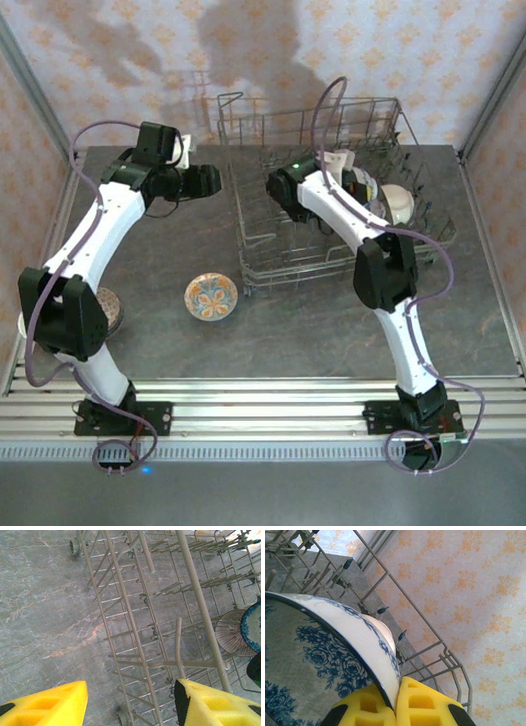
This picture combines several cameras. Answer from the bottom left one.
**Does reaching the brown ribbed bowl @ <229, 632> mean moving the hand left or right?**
right

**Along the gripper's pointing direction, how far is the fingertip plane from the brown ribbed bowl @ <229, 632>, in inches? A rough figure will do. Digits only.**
12

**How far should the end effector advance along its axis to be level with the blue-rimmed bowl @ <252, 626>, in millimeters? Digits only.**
235

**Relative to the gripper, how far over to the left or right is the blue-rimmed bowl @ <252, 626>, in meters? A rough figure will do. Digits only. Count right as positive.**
+0.25

